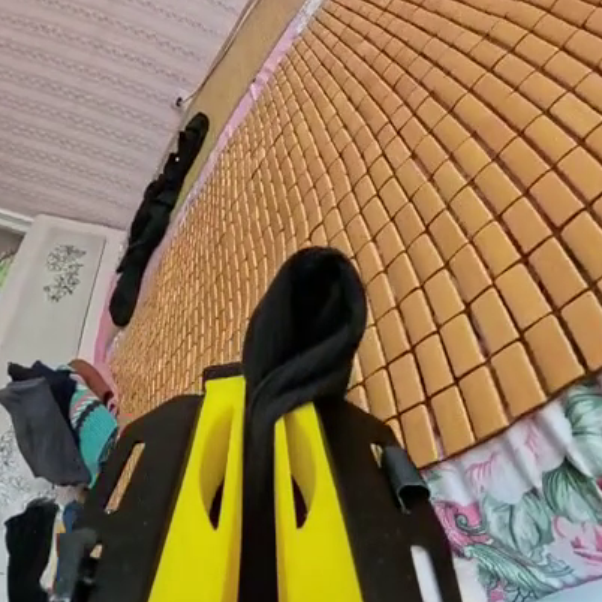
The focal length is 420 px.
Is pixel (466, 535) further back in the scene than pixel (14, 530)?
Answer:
nope
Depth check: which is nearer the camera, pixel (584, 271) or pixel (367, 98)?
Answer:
pixel (584, 271)
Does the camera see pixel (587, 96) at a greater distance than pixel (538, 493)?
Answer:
yep
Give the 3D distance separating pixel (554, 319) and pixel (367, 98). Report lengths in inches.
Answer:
12.4 in
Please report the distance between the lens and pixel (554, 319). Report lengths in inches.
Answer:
7.2 in
